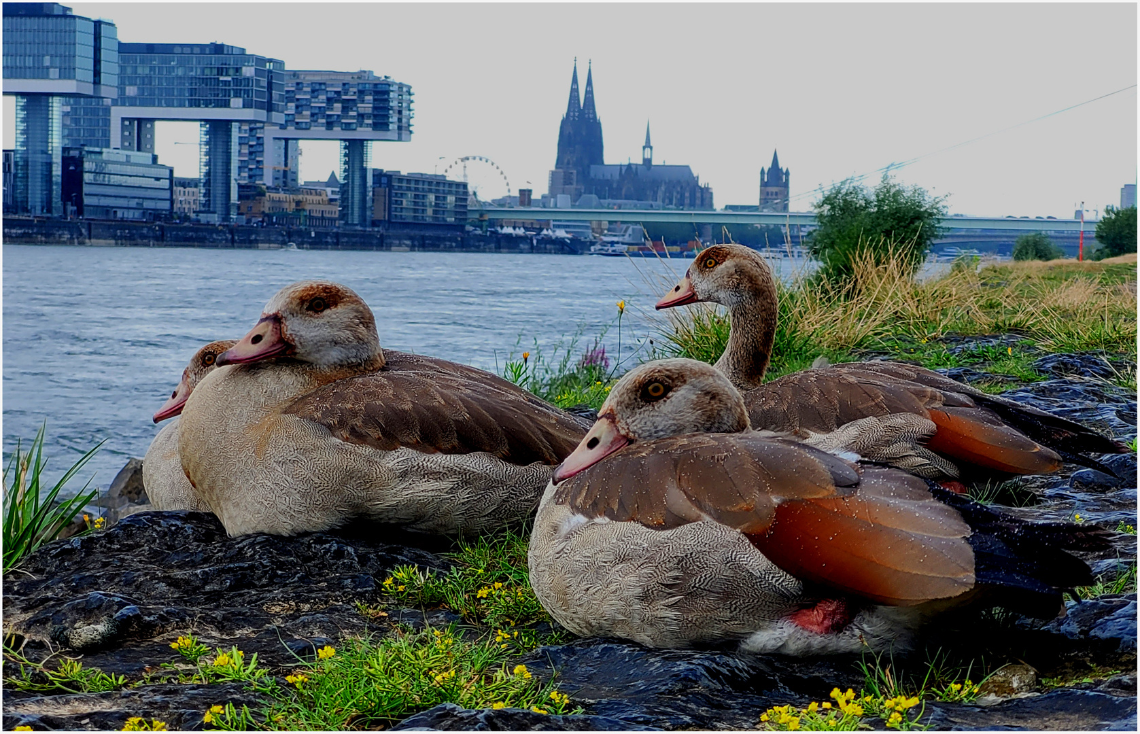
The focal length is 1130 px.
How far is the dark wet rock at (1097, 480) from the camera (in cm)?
603.1
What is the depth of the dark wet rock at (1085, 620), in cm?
373.0
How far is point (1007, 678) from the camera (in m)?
3.484
